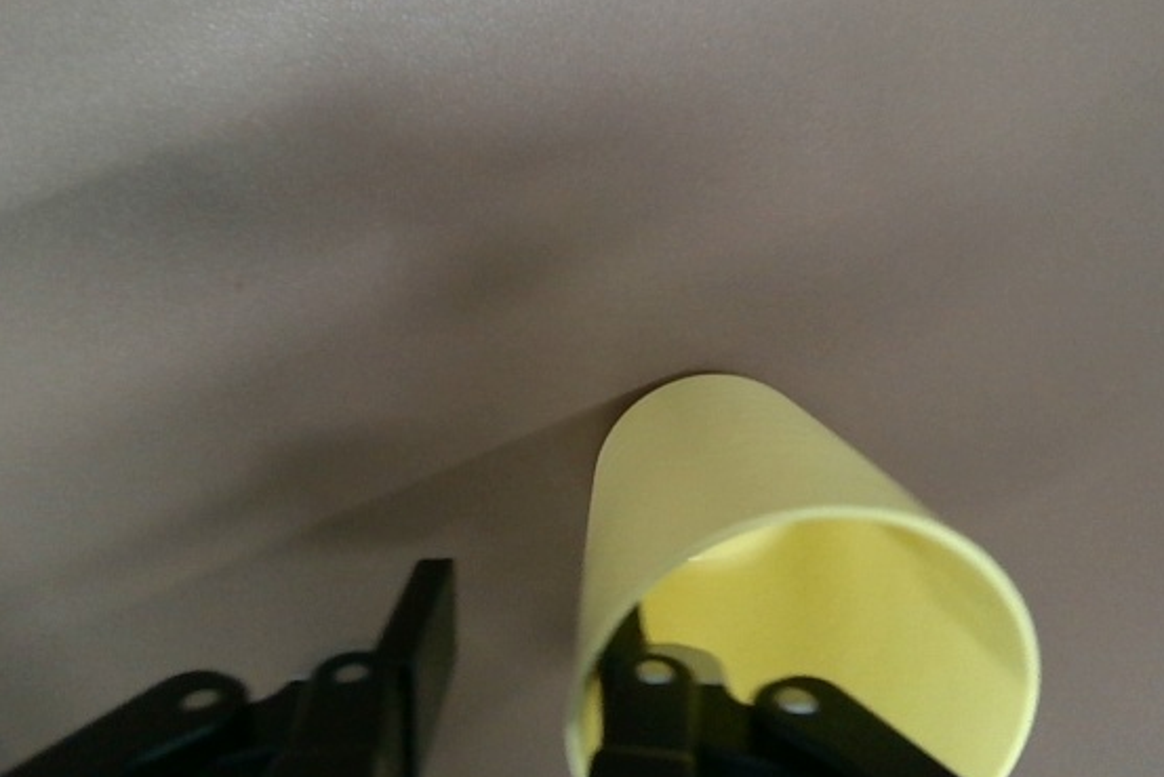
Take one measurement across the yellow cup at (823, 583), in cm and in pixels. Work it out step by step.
Real span ≈ 7.4 cm
Edge pixels: (584, 580), (1013, 586)
Span in pixels = √((1013 − 584)² + (586 − 580)²) = 429 px
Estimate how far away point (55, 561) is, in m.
0.191
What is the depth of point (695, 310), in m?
0.201
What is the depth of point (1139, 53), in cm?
19.9
